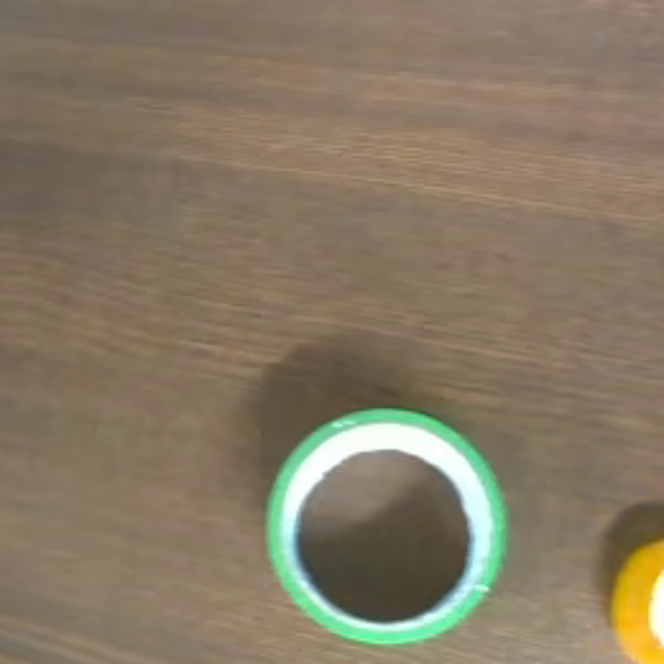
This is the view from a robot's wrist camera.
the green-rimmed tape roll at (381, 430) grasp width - 0.09 metres.
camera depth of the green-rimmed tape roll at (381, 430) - 0.32 metres.
